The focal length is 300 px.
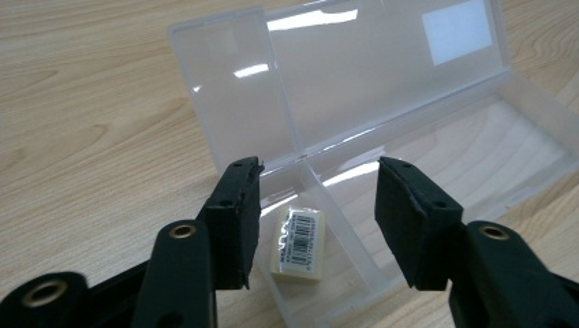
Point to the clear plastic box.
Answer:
[437, 129]

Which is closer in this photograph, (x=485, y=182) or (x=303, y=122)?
(x=303, y=122)

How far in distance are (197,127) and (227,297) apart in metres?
0.101

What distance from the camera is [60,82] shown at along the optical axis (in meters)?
0.195

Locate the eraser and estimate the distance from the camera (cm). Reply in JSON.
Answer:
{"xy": [298, 243], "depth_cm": 13.7}

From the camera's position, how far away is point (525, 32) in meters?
0.269

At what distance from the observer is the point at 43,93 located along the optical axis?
0.189m

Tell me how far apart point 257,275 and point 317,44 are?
117 mm

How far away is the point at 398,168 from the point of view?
91mm

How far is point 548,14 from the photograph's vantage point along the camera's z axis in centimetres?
28.8

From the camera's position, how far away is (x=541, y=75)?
0.773 feet

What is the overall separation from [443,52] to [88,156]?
222mm

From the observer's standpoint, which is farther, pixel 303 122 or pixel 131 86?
pixel 131 86

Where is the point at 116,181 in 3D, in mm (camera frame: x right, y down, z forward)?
(-93, 9, 159)

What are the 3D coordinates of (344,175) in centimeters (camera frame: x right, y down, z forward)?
(3.2, 0.7, 17.1)

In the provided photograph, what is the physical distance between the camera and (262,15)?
13.3 centimetres

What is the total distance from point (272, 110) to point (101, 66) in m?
0.145

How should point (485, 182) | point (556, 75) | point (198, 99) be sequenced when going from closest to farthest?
point (198, 99) → point (485, 182) → point (556, 75)

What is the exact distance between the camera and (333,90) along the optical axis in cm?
15.8
